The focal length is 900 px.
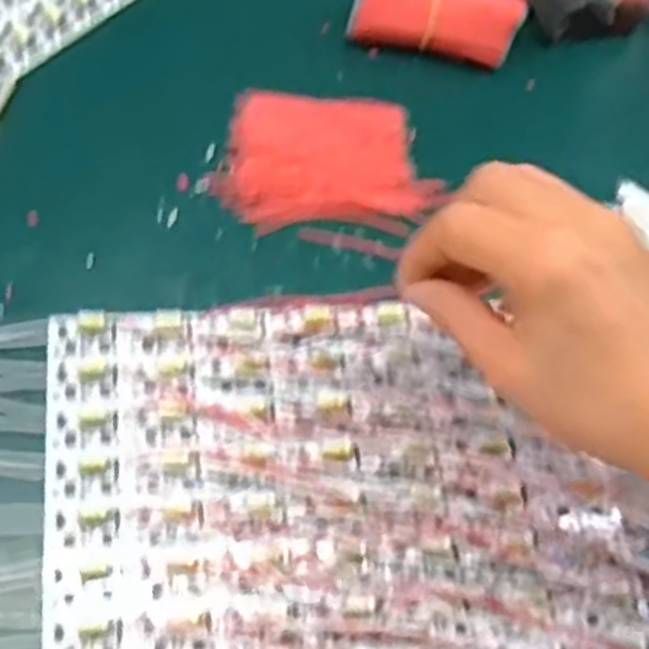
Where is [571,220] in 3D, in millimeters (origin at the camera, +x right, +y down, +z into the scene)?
(81, -34, 310)

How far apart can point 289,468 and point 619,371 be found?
14.4 centimetres

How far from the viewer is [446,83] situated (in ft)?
1.698

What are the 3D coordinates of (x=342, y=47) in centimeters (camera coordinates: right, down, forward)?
(0.9, -15.7, 51.9)

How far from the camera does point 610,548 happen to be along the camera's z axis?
0.385 meters

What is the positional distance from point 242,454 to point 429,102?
0.771 ft

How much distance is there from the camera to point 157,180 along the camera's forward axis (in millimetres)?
451

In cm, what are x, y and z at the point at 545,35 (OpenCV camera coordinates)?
(12.3, -16.4, 53.3)

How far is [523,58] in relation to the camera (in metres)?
0.533

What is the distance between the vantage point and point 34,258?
416 millimetres

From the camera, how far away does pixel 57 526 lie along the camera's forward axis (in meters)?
0.355

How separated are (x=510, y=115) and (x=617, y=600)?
0.268 m

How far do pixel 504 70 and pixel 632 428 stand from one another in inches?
11.25

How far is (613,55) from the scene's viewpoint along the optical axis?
1.778 feet

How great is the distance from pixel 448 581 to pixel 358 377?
0.096 metres

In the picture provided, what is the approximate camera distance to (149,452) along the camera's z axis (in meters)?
0.377

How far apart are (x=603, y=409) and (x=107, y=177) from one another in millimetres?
265

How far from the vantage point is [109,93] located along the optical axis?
47.1 centimetres
